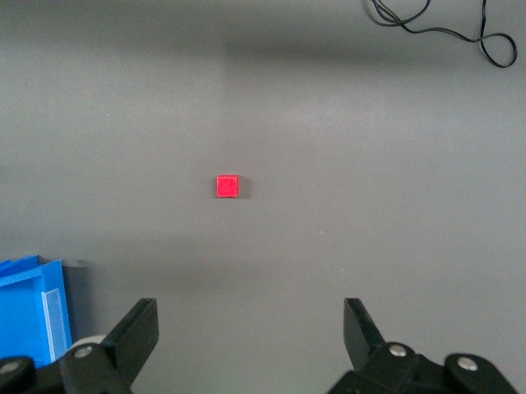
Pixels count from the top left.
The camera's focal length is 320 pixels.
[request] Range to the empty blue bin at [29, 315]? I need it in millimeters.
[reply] 630 millimeters.
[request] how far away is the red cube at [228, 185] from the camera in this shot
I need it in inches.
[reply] 22.5 inches.
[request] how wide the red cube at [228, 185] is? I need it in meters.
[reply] 0.040 meters.
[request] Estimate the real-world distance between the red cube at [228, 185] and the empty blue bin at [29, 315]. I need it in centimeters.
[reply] 48.4 centimeters.
